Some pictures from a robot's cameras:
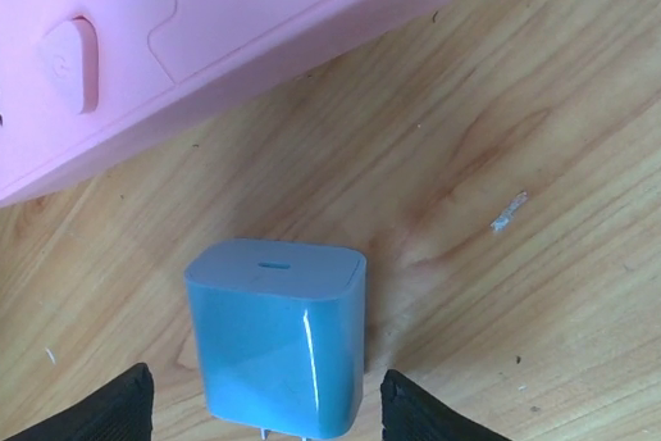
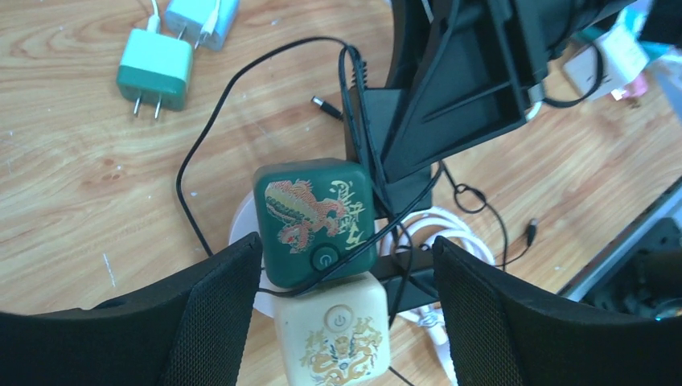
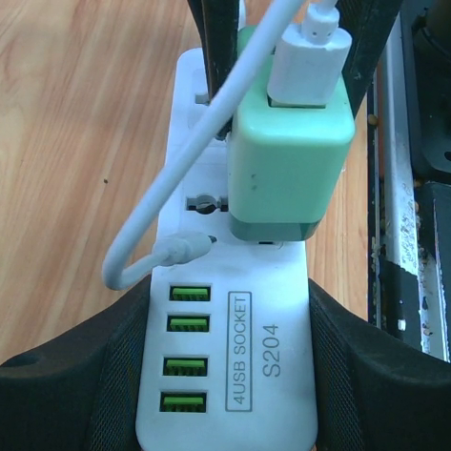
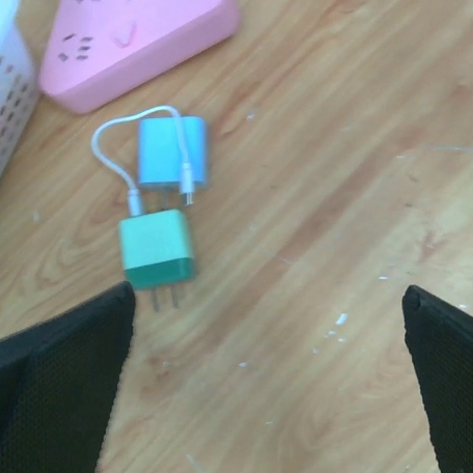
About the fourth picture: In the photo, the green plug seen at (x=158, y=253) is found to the left of the gripper.
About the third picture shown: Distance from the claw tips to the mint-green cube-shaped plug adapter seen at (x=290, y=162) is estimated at 2.7 inches.
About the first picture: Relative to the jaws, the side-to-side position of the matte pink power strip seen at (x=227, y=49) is 0.2 inches to the left.
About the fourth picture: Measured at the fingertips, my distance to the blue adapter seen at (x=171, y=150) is 6.3 inches.
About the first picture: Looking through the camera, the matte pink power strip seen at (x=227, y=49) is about 3.2 inches away.
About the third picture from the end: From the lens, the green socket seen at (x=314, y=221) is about 6.2 inches away.
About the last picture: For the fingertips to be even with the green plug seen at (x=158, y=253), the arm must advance 3.3 inches.
